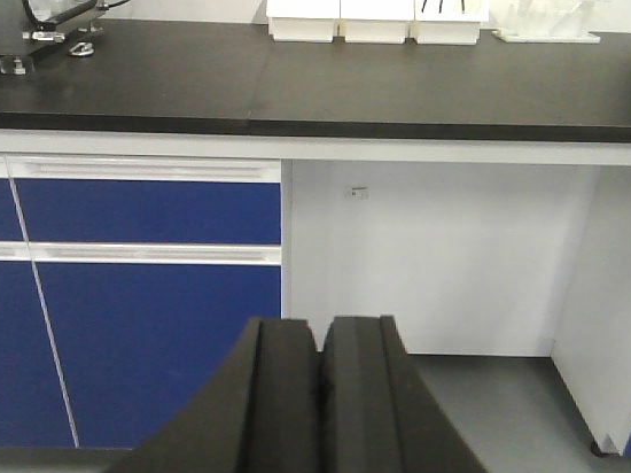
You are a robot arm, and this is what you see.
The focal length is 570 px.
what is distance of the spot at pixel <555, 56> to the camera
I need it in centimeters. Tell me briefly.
About 112.8 cm from the camera.

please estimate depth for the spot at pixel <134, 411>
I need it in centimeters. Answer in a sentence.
It's roughly 105.0 cm from the lens.

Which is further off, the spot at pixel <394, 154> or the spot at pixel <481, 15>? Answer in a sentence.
That would be the spot at pixel <481, 15>.

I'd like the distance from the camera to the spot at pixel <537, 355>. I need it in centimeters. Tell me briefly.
Approximately 145.9 cm.

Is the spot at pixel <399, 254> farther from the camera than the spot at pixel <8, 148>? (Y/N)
Y

